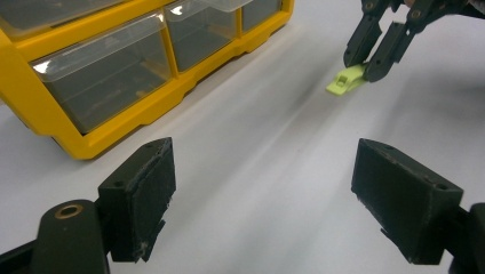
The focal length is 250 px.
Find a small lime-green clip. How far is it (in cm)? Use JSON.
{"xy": [349, 79], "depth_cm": 18.0}
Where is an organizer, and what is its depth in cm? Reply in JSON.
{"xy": [103, 67], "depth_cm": 22.1}
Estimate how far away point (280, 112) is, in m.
0.296
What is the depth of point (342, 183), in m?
0.235
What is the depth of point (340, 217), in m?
0.214
